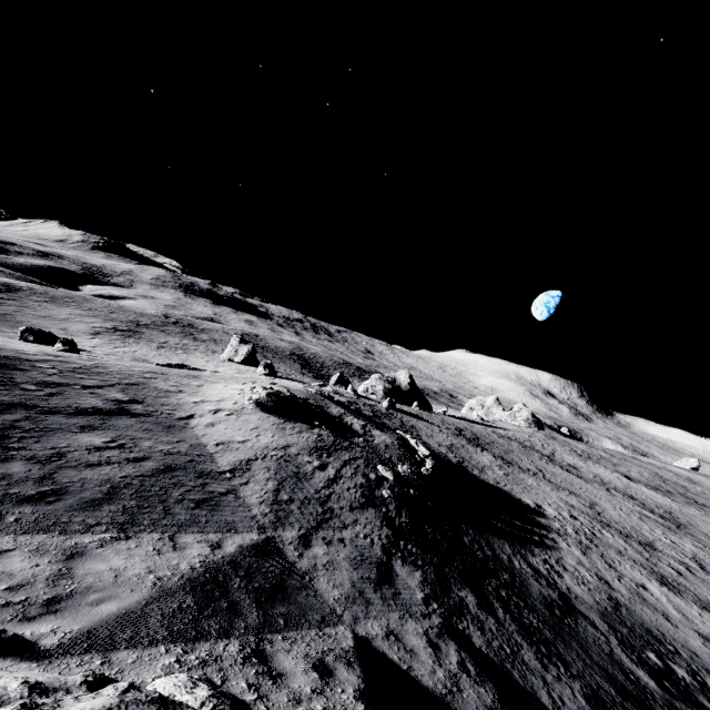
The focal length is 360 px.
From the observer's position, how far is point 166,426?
50.2ft

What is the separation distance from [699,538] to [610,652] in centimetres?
3304

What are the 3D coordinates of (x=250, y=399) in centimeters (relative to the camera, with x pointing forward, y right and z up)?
(2144, -633, -271)

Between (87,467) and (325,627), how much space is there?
779 cm

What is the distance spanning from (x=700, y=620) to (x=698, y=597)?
3.77 meters

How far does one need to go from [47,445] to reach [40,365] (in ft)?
30.2

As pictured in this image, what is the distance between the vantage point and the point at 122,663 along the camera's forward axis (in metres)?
4.48

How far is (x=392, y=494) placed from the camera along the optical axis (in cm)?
1734

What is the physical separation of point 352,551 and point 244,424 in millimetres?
9101

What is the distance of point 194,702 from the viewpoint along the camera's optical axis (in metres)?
3.20

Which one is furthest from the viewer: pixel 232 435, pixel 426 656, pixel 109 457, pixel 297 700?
pixel 232 435

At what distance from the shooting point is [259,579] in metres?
8.22

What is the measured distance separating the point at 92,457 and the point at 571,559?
23.8 m

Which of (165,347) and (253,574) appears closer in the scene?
(253,574)

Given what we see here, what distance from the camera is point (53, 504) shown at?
317 inches

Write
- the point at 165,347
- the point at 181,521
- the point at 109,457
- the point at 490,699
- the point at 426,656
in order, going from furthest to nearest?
the point at 165,347 → the point at 109,457 → the point at 181,521 → the point at 426,656 → the point at 490,699

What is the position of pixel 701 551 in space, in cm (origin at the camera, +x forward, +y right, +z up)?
(2995, 2925, -1661)

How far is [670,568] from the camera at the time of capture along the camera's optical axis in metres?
23.8

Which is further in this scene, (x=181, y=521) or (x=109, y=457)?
(x=109, y=457)

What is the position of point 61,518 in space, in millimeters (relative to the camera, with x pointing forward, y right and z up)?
(7746, -6403, -3570)

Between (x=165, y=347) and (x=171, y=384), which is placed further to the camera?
(x=165, y=347)

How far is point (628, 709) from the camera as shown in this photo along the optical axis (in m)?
9.70

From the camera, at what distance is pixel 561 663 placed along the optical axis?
10469 millimetres
